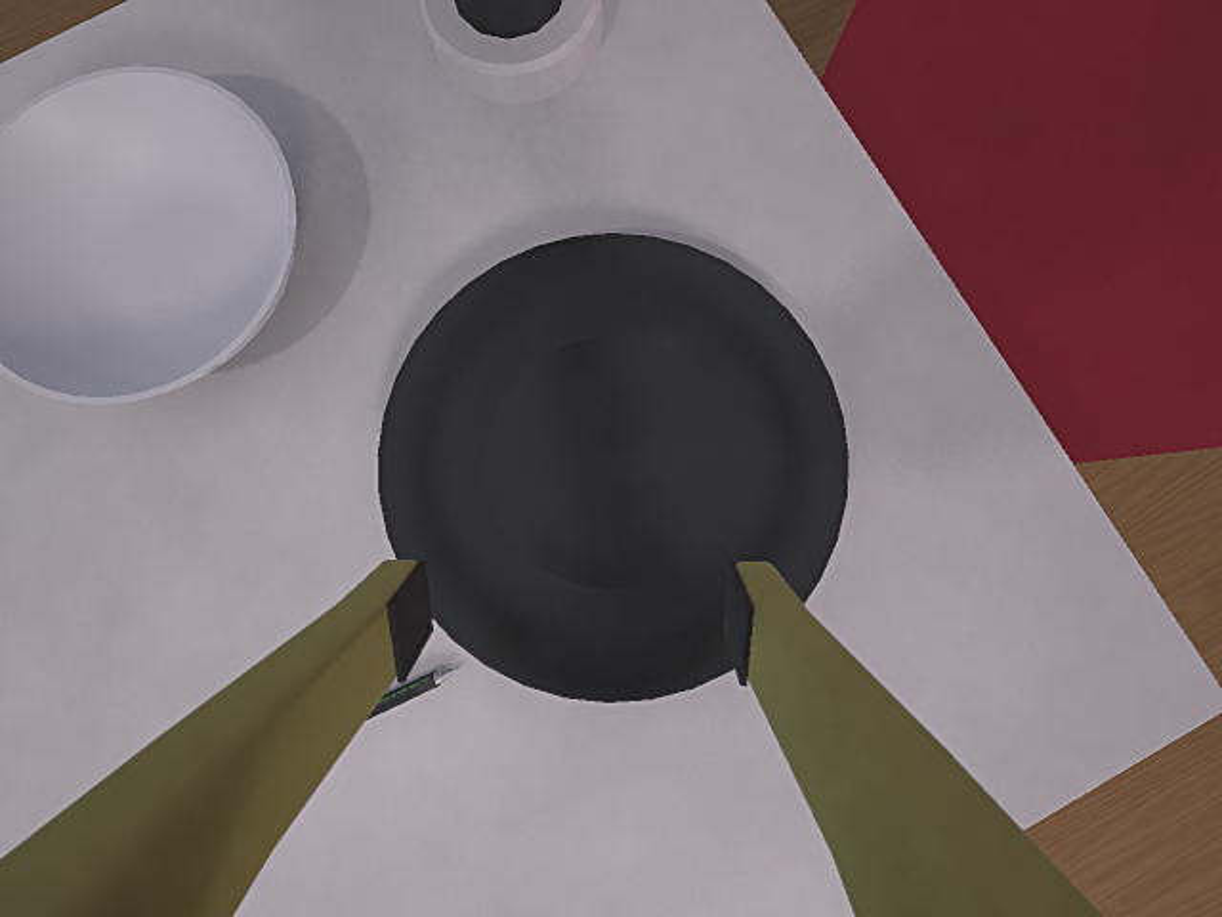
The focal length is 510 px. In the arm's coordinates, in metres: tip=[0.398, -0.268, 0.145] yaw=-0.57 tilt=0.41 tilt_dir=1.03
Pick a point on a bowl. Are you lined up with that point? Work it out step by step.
Bowl: pixel (136, 234)
Going straight down, the gripper lands at: (597, 560)
Gap right in the image: about -0.233 m
Gap up in the image: about 0.160 m
Image right, in the arm's axes = (cos(yaw), sin(yaw)) = (cos(-0.57), sin(-0.57)) = (0.842, -0.540)
Image up, in the arm's axes = (-sin(yaw), cos(yaw)) = (0.540, 0.842)
Move = gap right * image right + gap up * image up = -0.233 * (0.842, -0.540) + 0.160 * (0.540, 0.842) = (-0.110, 0.261) m
Target = tip + move = (0.398, -0.268) + (-0.110, 0.261) = (0.288, -0.007) m
Length of the move = sqrt((-0.110)^2 + 0.261^2) = 0.283 m
Lined up (within 0.02 m)? 0.283 >= 0.02, so no
